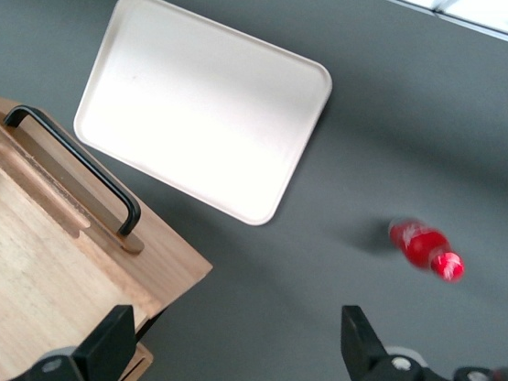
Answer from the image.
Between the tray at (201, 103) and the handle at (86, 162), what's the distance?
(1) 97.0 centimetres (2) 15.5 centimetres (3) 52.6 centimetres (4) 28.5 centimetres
4
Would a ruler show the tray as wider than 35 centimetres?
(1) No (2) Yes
1
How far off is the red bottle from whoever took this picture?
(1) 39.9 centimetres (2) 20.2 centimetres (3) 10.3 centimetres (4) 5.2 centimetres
1
